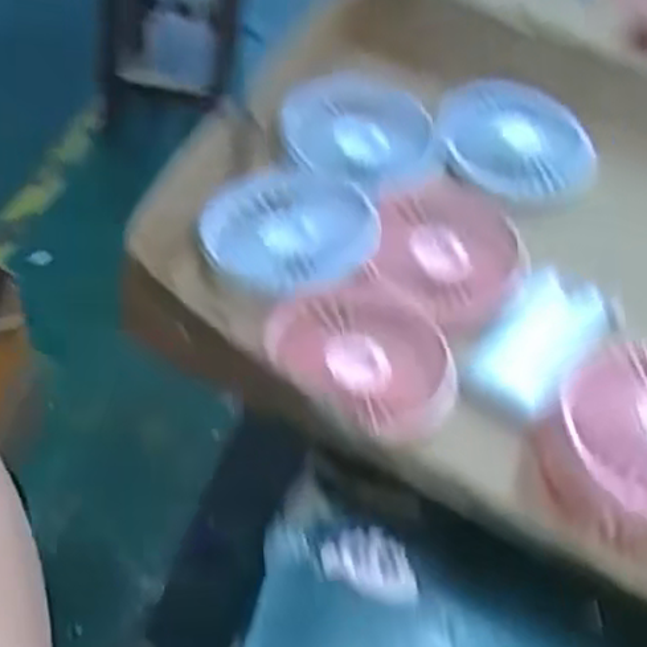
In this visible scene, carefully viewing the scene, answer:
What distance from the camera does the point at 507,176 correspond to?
53.3 cm

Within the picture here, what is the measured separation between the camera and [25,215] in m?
1.40

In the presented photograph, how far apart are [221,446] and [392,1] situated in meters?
0.73

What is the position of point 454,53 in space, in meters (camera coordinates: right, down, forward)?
(0.078, -0.159, 0.575)

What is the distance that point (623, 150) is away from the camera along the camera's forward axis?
0.59 m

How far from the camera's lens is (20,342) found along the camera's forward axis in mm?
996

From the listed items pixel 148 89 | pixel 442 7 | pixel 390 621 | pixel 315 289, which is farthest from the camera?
pixel 148 89

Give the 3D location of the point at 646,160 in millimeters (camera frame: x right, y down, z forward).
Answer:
(198, -99, 590)

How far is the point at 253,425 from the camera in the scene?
116.5cm

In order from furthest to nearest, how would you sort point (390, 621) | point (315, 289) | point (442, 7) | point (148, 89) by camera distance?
point (148, 89), point (442, 7), point (315, 289), point (390, 621)

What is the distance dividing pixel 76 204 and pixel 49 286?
13.1cm

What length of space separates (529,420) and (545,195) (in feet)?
0.52

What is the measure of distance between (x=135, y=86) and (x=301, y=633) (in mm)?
1220

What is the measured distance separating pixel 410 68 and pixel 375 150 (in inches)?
3.19

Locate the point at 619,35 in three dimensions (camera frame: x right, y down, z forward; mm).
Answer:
(200, -193, 655)

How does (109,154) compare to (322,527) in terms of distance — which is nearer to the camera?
(322,527)

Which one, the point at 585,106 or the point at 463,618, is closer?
the point at 463,618

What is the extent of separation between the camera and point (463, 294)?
1.579ft

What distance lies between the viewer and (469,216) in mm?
517

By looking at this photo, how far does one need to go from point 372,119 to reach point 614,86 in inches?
6.15

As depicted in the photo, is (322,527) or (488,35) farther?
(488,35)

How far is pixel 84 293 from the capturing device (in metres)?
1.36

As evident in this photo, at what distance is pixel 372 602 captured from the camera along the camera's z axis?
0.38m
